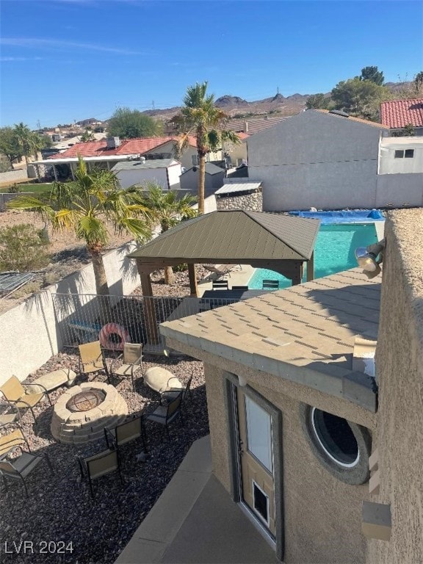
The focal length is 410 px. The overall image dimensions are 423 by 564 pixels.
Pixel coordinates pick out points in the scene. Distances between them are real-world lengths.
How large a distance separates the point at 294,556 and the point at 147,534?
2.61 m

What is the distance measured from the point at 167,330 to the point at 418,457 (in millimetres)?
4696

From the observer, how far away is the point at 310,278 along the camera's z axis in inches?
560

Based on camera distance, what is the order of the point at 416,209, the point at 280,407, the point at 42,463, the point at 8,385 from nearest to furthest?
the point at 416,209, the point at 280,407, the point at 42,463, the point at 8,385

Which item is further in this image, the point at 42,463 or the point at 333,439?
the point at 42,463

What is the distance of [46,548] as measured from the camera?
7148 millimetres

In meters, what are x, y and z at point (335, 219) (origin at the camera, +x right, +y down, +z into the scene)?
(9.41, -4.77, 30.88)

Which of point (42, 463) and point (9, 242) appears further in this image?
point (9, 242)

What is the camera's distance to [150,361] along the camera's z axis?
42.8 feet

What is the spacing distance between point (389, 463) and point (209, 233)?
11210 mm

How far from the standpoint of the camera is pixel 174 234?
13.6m

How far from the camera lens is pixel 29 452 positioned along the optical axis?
907 cm

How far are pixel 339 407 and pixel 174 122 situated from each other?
23780mm

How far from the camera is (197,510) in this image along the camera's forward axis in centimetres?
732

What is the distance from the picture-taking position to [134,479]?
8375 mm

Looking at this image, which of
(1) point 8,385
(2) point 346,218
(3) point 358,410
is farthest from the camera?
(2) point 346,218

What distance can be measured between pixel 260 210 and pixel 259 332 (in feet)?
95.1

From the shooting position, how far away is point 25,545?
7262mm

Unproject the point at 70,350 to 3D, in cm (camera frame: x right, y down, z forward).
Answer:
(-488, 237, 1401)

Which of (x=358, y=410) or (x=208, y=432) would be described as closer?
(x=358, y=410)

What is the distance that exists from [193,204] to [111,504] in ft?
68.2

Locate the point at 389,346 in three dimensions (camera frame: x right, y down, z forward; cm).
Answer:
(120, 43, 274)

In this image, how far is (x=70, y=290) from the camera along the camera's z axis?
14.8 meters
